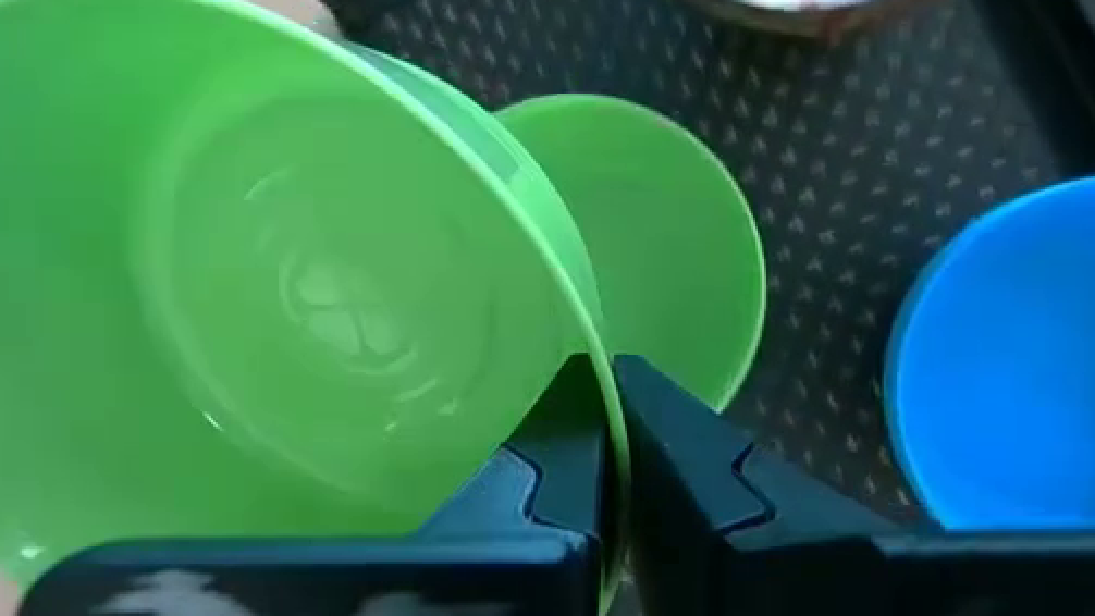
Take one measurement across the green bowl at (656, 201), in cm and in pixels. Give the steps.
Physical span ≈ 10.0 cm
Edges: (593, 97), (733, 394)
Apparent span = √((733 - 593)² + (394 - 97)²) = 328 px
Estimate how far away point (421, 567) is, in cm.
3.5
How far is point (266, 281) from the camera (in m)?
0.134
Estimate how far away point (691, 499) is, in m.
0.067
